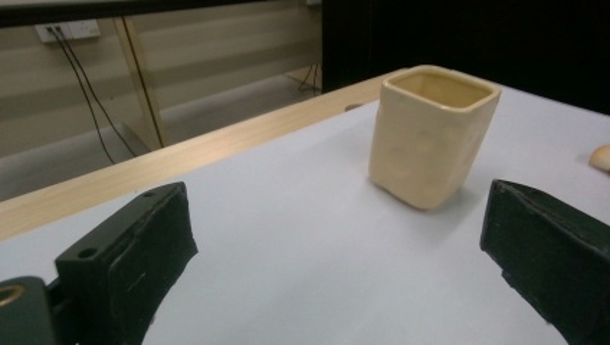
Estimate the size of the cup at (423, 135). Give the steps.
Physical size ≈ 13.0 cm
Edge pixels: (400, 198), (448, 70)
Apparent size = sqrt((448 - 400)^2 + (198 - 70)^2) = 137 px
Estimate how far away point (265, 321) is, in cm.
21.1
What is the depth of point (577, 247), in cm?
6.3
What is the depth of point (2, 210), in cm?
32.0
